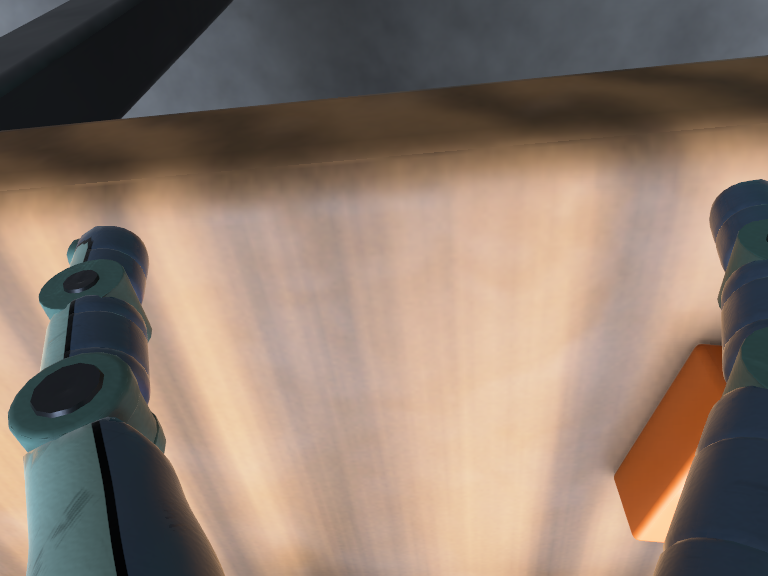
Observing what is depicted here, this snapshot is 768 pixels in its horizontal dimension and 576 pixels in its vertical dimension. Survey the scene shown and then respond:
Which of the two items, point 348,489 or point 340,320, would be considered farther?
point 348,489

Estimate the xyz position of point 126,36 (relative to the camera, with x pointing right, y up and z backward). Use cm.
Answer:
(-17.4, 17.0, -39.2)

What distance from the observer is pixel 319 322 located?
0.146 meters

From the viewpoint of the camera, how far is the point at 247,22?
838 millimetres

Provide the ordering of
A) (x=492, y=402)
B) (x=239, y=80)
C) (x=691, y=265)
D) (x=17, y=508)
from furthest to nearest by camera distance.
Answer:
(x=239, y=80) > (x=17, y=508) > (x=492, y=402) > (x=691, y=265)

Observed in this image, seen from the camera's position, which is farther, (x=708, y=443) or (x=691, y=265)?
(x=691, y=265)

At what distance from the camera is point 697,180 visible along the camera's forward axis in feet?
0.393

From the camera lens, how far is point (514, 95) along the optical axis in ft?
0.455

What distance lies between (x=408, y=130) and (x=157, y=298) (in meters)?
0.073

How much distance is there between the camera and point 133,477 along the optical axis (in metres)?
0.054

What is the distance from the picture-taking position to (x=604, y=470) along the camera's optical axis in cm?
18.3

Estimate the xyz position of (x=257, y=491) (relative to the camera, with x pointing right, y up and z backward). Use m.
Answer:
(-0.042, -0.068, -0.195)

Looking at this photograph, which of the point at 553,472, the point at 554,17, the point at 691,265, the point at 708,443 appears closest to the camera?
the point at 708,443

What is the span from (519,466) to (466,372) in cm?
4.7

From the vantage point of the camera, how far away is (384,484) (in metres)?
0.190

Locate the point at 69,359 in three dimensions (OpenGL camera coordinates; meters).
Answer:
(-0.036, -0.008, -0.066)

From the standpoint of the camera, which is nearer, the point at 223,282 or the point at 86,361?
the point at 86,361

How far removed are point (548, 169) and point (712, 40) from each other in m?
0.904

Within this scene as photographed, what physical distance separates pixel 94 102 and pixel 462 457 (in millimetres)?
307

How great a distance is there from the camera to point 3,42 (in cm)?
33.4

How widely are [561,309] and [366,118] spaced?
0.066 meters

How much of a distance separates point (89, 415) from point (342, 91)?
89.6 centimetres

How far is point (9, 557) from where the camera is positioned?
8.99 inches
